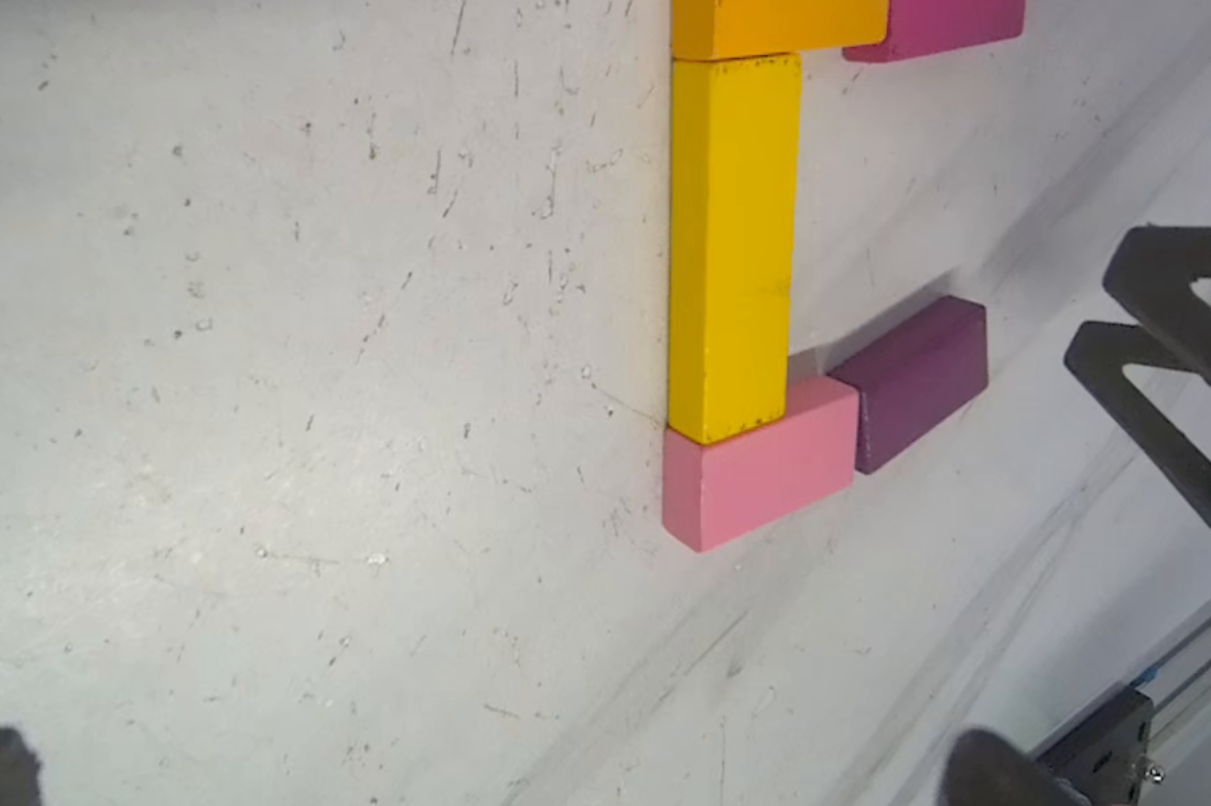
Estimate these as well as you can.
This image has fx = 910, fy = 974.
Q: Actual length of the long yellow block near column 730, row 98, please. (Unit: millimeters) A rough figure will do.
A: around 89 millimeters
Q: Looking at this photo, what's the depth of the long yellow block near column 730, row 98, in millimeters? A rough figure will do.
A: around 212 millimeters
Q: What's the depth of the purple block near column 918, row 372 in this frame, in millimeters? A rough figure will do.
A: around 276 millimeters
